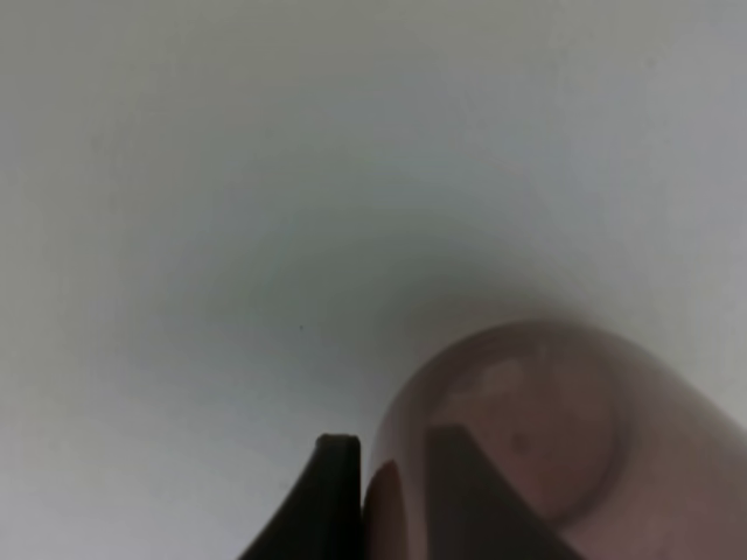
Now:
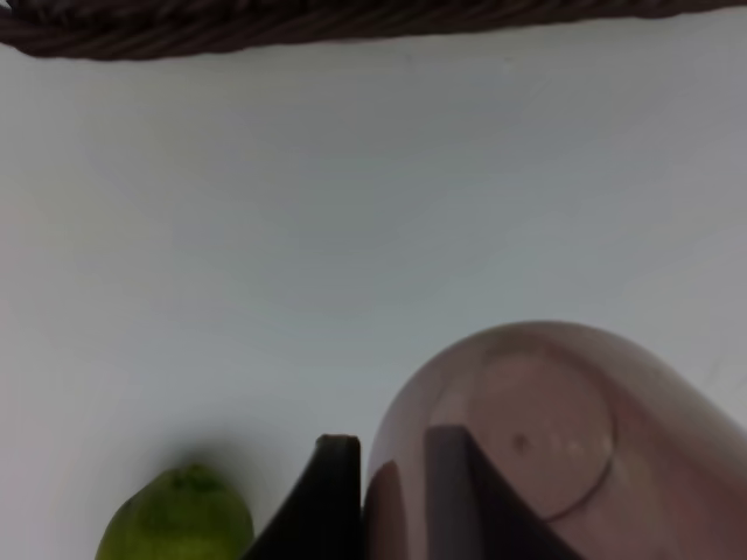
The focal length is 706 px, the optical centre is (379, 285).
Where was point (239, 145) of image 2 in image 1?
out of view
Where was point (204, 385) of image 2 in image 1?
out of view
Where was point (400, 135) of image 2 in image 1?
out of view
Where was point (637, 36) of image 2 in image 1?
out of view
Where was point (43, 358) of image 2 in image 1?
out of view
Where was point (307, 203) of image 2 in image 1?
out of view
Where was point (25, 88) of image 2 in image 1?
out of view
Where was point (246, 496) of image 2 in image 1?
out of view
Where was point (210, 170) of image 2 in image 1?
out of view
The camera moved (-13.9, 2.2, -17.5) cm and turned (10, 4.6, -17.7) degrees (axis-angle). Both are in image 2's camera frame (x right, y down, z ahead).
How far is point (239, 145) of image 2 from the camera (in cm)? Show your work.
In image 1: out of view, so can't triangulate
Depth by eye ~ 30.1 cm
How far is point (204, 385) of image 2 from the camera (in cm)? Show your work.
In image 1: out of view, so can't triangulate
Depth by eye ~ 31.1 cm
